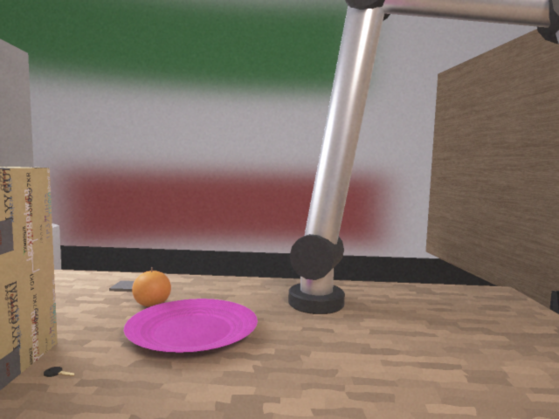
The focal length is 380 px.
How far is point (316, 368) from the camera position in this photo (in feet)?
2.033

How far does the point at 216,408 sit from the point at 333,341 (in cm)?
27.6

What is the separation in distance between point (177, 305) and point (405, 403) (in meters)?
0.500

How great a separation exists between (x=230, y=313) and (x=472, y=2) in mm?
762

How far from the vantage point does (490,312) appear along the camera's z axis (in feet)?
2.884

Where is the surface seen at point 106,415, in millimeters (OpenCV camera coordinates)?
(-221, 265, 493)

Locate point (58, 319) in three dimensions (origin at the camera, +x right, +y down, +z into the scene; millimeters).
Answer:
(-454, 225, 789)

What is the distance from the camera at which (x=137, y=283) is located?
843 mm

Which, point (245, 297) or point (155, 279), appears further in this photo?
point (245, 297)

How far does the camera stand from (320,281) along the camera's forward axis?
2.831ft

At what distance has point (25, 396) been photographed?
1.736 feet

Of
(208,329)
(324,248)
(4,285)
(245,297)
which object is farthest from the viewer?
(245,297)

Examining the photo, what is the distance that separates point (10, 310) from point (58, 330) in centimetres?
20.0

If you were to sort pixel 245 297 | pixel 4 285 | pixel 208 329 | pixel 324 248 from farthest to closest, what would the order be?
pixel 245 297, pixel 324 248, pixel 208 329, pixel 4 285

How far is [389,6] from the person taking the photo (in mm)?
768

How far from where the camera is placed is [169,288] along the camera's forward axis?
870 millimetres

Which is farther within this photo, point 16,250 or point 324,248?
point 324,248

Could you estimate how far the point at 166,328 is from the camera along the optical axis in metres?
0.746

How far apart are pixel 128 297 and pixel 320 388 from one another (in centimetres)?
55.9

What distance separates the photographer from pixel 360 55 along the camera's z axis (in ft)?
2.564

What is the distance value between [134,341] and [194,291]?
1.062ft

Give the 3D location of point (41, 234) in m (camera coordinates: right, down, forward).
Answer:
(-0.389, 0.041, 0.629)
